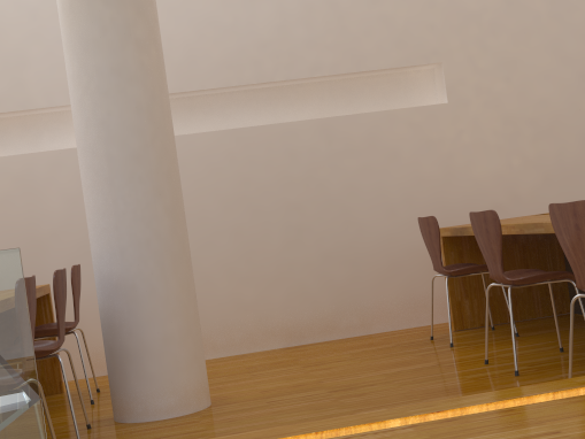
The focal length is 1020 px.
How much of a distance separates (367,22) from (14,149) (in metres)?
2.33

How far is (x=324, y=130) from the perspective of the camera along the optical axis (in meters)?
6.36

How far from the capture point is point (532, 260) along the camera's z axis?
5.97 meters

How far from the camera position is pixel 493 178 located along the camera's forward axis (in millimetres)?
6485

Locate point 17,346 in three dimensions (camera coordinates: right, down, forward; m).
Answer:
(-0.68, 0.31, 2.54)

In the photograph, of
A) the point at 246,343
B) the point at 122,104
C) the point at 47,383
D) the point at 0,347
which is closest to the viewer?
the point at 0,347

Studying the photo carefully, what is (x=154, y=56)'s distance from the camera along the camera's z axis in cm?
444

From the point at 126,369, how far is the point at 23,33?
8.78 feet

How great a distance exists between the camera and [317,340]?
20.8ft

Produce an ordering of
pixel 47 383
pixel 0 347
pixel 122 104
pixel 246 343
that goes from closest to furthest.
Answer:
1. pixel 0 347
2. pixel 122 104
3. pixel 47 383
4. pixel 246 343

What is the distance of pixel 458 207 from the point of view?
21.2 feet

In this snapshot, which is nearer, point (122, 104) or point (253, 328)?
point (122, 104)

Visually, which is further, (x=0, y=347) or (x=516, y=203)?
(x=516, y=203)

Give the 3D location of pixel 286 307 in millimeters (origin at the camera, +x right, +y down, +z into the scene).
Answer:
(-34, 544, 6308)

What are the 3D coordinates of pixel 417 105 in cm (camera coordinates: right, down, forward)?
(82, -75, 666)

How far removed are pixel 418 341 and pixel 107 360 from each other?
1948mm

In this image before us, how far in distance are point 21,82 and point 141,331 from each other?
2444mm

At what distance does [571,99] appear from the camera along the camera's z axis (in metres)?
6.56

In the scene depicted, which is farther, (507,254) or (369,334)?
(369,334)

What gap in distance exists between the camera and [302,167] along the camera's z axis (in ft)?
20.8

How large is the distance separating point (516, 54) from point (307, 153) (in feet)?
4.95

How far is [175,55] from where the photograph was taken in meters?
6.26

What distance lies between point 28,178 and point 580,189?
137 inches
